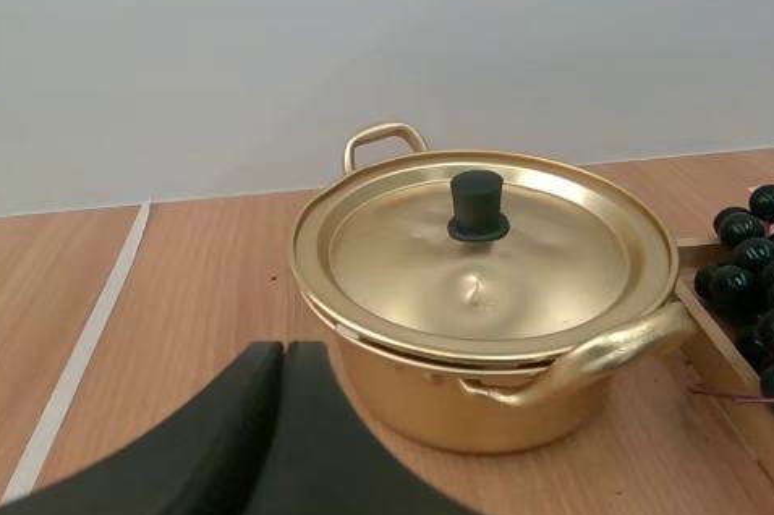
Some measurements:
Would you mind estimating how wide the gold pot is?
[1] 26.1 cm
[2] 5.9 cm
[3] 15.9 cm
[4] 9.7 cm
3
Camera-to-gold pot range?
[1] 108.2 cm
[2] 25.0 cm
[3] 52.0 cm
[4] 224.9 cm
2
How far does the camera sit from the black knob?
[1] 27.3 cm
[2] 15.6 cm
1
